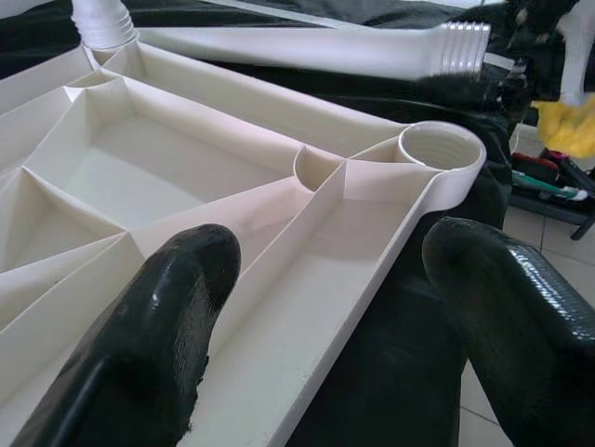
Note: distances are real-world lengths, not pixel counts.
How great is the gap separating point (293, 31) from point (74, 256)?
0.844 feet

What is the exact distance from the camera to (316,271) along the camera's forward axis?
0.689 ft

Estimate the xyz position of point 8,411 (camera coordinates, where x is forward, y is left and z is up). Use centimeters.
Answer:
(16.7, 12.9, -8.2)

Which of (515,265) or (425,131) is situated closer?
(515,265)

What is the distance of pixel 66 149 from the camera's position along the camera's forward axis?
278 mm

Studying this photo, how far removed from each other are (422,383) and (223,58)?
32.3 centimetres

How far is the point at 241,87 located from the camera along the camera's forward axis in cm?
30.4

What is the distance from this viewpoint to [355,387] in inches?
7.37

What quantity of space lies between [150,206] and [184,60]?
0.490 ft

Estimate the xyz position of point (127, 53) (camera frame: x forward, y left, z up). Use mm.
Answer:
(344, 160, 159)

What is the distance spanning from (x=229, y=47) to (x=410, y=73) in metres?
0.168

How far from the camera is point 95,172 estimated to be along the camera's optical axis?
10.63 inches

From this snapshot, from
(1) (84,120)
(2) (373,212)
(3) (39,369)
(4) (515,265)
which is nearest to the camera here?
(4) (515,265)

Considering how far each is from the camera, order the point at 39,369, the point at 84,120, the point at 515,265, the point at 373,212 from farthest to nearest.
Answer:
the point at 84,120 → the point at 373,212 → the point at 39,369 → the point at 515,265

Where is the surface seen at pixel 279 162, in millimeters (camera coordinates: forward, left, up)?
(258, 15, 43)

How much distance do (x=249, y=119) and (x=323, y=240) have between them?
0.138 meters

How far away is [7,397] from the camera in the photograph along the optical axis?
0.170m

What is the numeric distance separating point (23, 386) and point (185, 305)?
0.532ft

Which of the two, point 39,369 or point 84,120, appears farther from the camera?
point 84,120

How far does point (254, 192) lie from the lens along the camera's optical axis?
230 mm

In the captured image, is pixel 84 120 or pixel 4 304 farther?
pixel 84 120

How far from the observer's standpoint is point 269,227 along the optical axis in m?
0.234

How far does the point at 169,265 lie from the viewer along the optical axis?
71mm
